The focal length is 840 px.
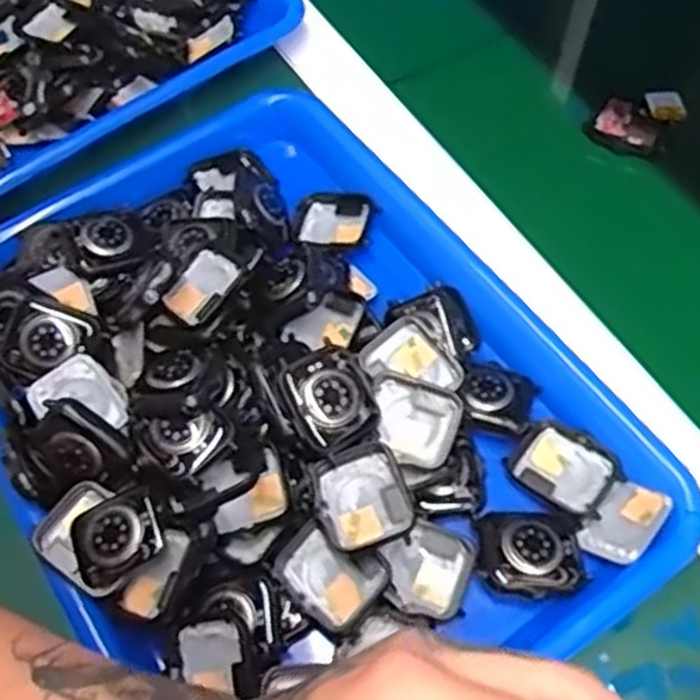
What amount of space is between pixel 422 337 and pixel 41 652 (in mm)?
209

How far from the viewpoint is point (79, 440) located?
1.167 ft

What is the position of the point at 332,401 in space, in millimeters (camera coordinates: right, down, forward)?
(-8, 22, 362)

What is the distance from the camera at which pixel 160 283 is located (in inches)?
15.30

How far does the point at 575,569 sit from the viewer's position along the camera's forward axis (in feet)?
1.182

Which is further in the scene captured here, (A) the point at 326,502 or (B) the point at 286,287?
(B) the point at 286,287

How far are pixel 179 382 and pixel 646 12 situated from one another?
128.5 centimetres

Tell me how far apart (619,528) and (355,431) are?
123mm

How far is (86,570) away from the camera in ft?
1.124

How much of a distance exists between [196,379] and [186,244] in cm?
8.3

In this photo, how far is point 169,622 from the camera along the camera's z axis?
13.80 inches

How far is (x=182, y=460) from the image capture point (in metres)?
0.352

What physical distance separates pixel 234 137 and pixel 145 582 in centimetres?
25.6

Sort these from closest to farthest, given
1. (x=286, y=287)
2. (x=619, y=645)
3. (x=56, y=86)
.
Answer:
(x=619, y=645) < (x=286, y=287) < (x=56, y=86)

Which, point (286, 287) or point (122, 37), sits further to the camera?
point (122, 37)

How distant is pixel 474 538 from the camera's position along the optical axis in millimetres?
375

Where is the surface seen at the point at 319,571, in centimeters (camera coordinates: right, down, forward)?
(-1.3, 9.5, 36.4)

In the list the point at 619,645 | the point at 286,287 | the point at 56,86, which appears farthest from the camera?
the point at 56,86

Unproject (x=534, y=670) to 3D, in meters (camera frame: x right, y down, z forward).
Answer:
(0.052, 0.090, 0.242)

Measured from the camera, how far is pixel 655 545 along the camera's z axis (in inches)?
14.10

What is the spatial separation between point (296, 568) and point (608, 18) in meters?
1.271

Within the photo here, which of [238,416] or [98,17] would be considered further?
[98,17]

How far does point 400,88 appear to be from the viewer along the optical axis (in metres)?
0.545
